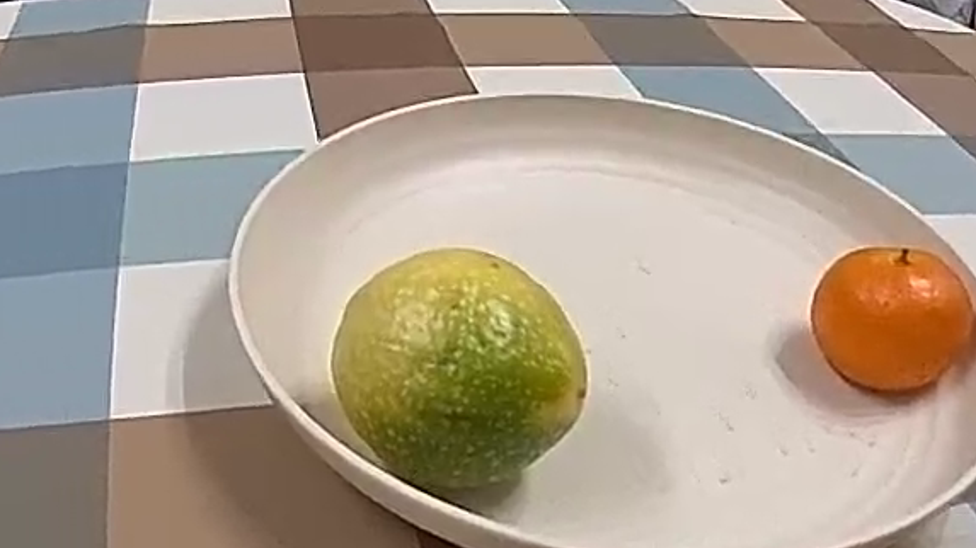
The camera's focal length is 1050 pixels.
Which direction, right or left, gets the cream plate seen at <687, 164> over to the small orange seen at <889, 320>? Right.
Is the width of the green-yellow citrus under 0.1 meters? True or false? True.
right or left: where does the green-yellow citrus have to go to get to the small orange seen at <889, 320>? Right.
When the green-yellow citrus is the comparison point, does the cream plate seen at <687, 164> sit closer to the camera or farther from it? Farther.
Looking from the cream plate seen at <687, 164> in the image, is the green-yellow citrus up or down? Down.
